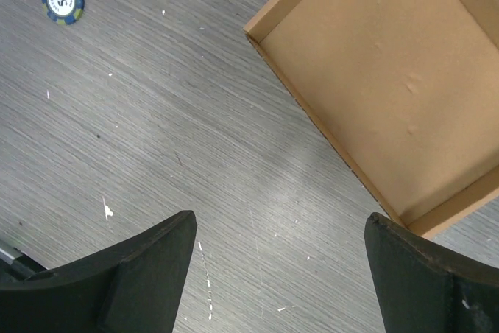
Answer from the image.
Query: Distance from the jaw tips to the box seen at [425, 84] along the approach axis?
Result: 0.125 metres.
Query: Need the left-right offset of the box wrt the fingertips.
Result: 0.109 metres to the right.
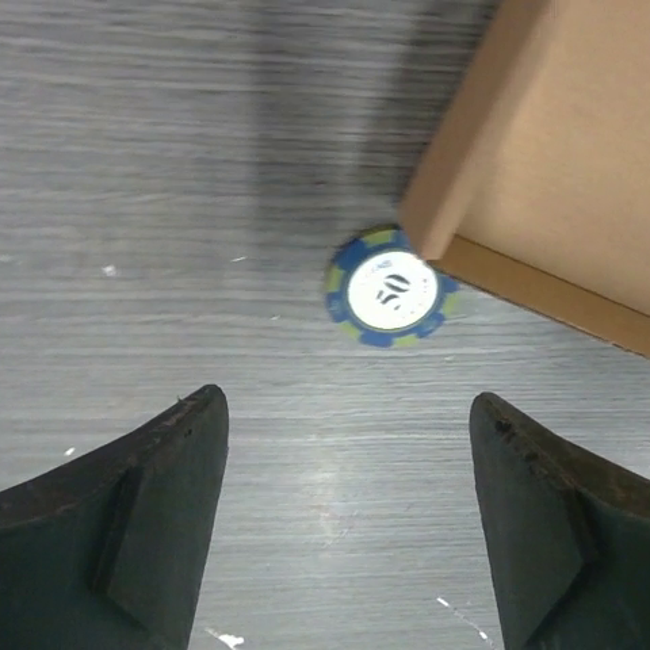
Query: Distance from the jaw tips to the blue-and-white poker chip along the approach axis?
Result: 0.038 metres.
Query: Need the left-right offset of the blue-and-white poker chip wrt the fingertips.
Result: 0.013 metres to the right.
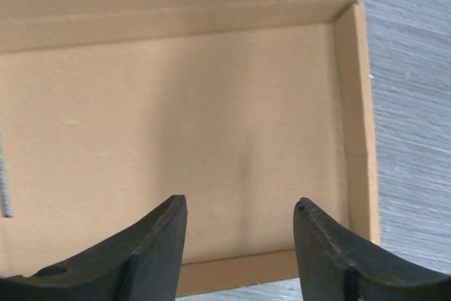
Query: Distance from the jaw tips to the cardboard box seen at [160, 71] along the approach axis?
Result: 0.086 metres.
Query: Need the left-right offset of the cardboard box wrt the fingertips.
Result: 0.043 metres to the left.
